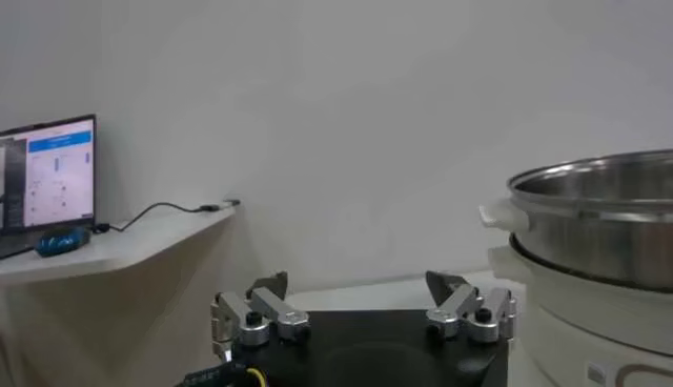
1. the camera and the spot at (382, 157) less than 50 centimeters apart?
nope
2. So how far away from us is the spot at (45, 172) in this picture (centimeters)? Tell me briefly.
The camera is separated from the spot at (45, 172) by 74.9 centimeters.
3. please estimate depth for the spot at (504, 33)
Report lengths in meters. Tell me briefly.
From the viewpoint of this photo, the spot at (504, 33) is 0.644 meters away.
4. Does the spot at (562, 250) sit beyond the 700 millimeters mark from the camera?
nope
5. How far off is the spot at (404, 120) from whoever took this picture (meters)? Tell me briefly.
The spot at (404, 120) lies at roughly 0.688 meters from the camera.
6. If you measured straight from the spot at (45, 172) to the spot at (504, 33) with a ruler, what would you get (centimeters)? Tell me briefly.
The straight-line distance between the spot at (45, 172) and the spot at (504, 33) is 98.7 centimeters.
